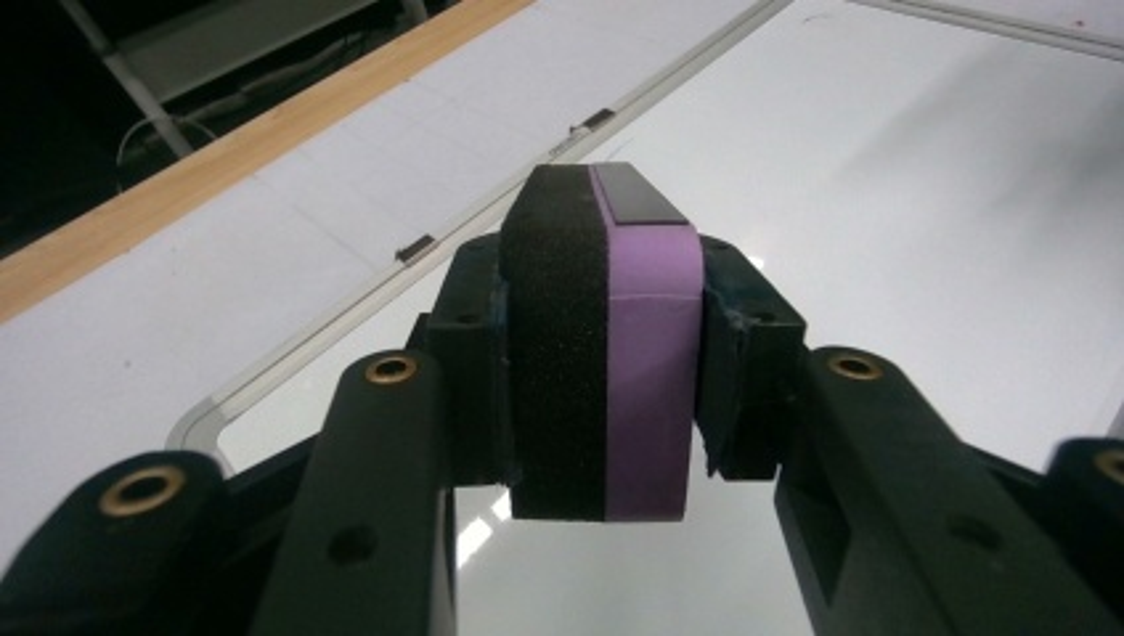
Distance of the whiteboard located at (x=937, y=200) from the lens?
It's roughly 25.2 centimeters from the lens.
